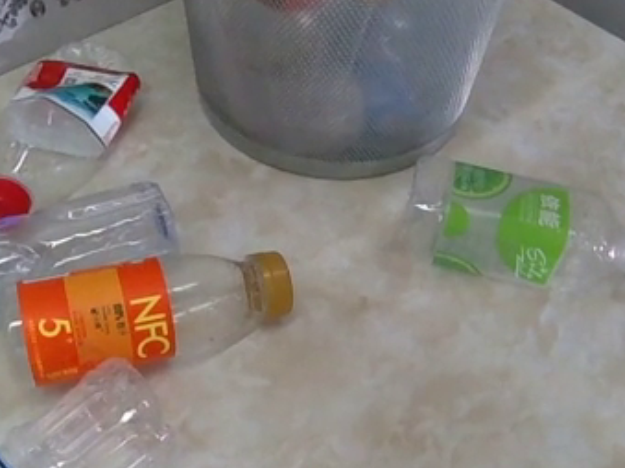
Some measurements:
1. A horizontal scan of the image sees the red cap located at (2,198) before the orange NFC bottle located at (153,310). At which edge, right or left, does the scan finish?
right
2. For someone looking through this camera's viewfinder, is the red cap located at (2,198) on their left or right?
left
3. With a dark bar growing down from the image's top, would the red cap located at (2,198) stay uncovered longer than the orange NFC bottle located at (153,310)?
no
